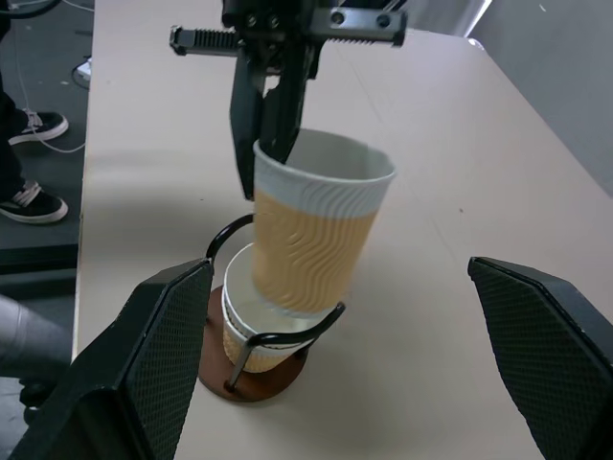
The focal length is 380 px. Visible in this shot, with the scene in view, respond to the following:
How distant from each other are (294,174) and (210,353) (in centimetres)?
20.1

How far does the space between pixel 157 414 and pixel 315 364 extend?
27.9cm

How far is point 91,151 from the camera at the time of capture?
39.7 cm

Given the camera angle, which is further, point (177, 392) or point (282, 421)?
point (282, 421)

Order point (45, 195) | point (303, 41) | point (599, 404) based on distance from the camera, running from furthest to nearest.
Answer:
point (45, 195), point (303, 41), point (599, 404)

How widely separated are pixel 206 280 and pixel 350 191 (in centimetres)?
8.3

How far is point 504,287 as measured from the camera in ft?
0.286

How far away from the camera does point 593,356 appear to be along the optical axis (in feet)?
0.204

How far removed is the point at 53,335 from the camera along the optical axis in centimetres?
53.2

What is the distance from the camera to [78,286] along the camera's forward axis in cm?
31.5

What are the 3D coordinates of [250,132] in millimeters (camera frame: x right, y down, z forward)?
(-25, -47, 182)

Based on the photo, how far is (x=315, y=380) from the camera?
1.055 ft

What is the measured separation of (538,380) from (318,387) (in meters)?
0.268

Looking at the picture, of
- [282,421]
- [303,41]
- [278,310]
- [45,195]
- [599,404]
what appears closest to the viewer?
[599,404]

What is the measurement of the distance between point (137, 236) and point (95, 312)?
0.264ft

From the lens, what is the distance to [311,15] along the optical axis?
161 mm

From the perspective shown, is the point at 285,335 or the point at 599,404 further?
the point at 285,335

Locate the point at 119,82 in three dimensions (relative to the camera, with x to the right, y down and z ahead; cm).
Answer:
(-22.8, -18.4, 46.6)

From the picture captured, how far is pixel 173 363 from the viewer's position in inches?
2.92

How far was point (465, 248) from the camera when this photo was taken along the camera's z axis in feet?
1.529

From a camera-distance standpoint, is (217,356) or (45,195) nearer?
(217,356)

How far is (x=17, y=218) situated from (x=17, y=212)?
0.90 inches

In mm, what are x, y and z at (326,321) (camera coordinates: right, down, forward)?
(14, 54, 223)
